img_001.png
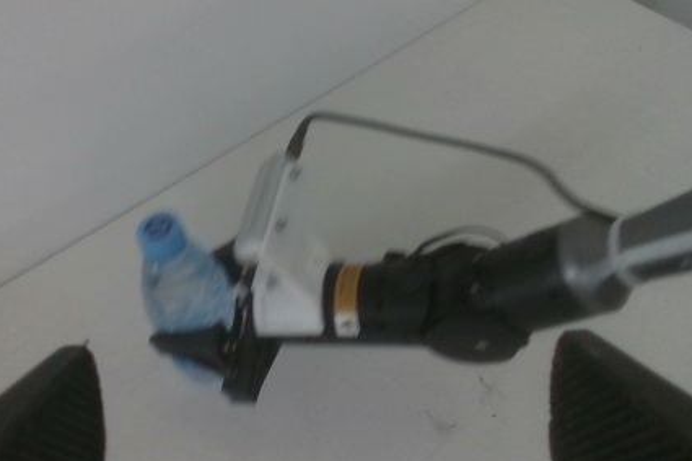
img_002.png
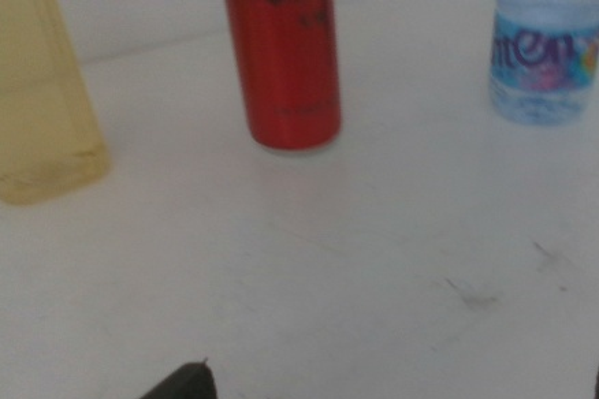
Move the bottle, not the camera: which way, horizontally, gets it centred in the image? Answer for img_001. right
